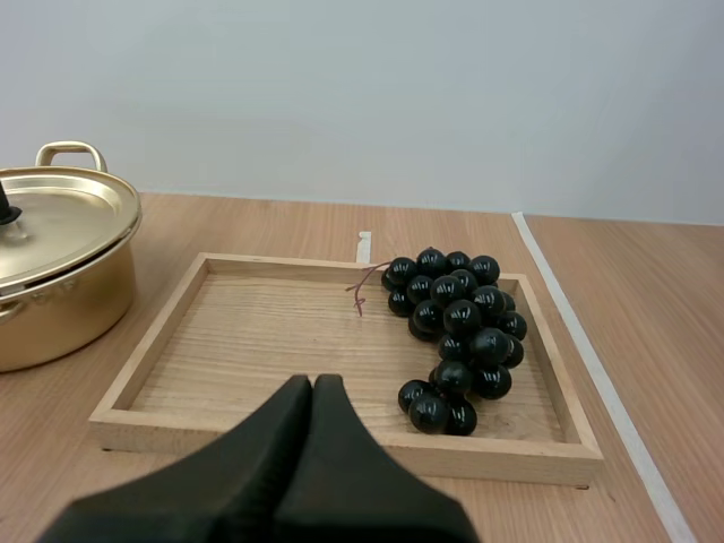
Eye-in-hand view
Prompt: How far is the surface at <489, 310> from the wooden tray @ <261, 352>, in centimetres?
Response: 15 cm

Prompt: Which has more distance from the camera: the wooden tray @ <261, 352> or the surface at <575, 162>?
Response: The surface at <575, 162>

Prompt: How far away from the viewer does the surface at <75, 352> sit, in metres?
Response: 0.29 m

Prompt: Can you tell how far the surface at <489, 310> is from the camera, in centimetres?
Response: 25 cm

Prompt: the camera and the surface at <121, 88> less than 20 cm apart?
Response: No

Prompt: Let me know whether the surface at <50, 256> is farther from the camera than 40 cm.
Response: No

